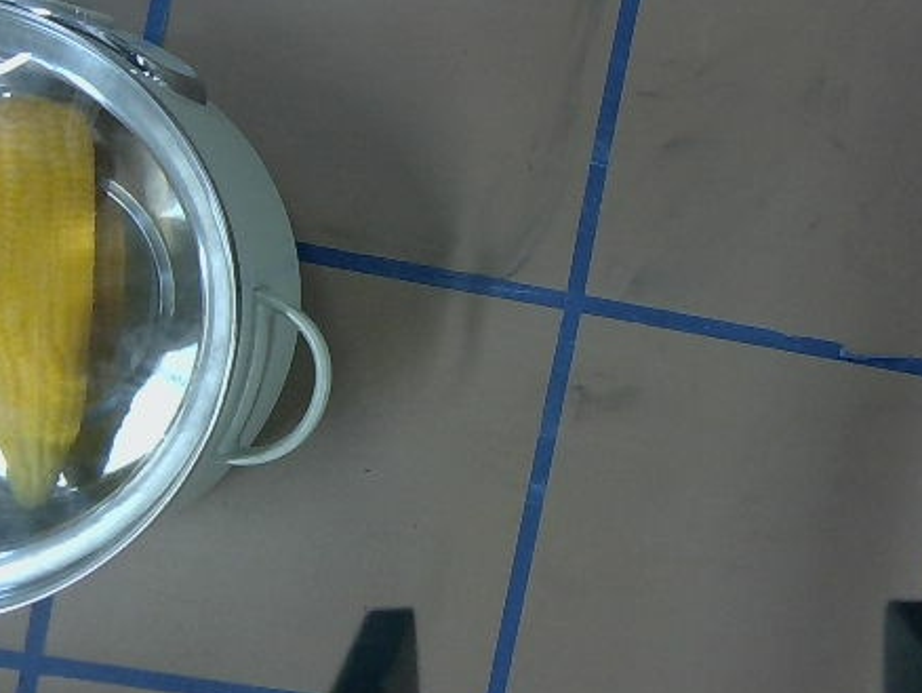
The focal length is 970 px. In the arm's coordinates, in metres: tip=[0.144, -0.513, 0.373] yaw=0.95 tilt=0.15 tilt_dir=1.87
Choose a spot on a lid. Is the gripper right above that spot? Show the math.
Lid: pixel (148, 390)
Where the gripper would land: (536, 407)
Gap right in the picture ≈ -0.188 m
Gap up in the picture ≈ 0.018 m
Picture right, in the arm's axes = (cos(yaw), sin(yaw)) = (cos(0.95), sin(0.95)) = (0.582, 0.813)
Picture up, in the arm's axes = (-sin(yaw), cos(yaw)) = (-0.813, 0.582)
Move = gap right × picture right + gap up × picture up = -0.188 × (0.582, 0.813) + 0.018 × (-0.813, 0.582) = (-0.124, -0.142) m
New position = tip + move = (0.144, -0.513) + (-0.124, -0.142) = (0.020, -0.655) m
Distance to move = √((-0.124)² + (-0.142)²) = 0.189 m
Lined up (within 0.02 m)? 0.189 ≥ 0.02, so no
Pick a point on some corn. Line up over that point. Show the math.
Corn: pixel (28, 283)
Where the gripper would land: (536, 407)
Gap right in the picture ≈ -0.222 m
Gap up in the picture ≈ 0.068 m
Picture right, in the arm's axes = (cos(yaw), sin(yaw)) = (cos(0.95), sin(0.95)) = (0.582, 0.813)
Picture up, in the arm's axes = (-sin(yaw), cos(yaw)) = (-0.813, 0.582)
Move = gap right × picture right + gap up × picture up = -0.222 × (0.582, 0.813) + 0.068 × (-0.813, 0.582) = (-0.184, -0.141) m
New position = tip + move = (0.144, -0.513) + (-0.184, -0.141) = (-0.040, -0.654) m
Distance to move = √((-0.184)² + (-0.141)²) = 0.232 m
Lined up already (within 0.02 m)? 0.232 ≥ 0.02, so no
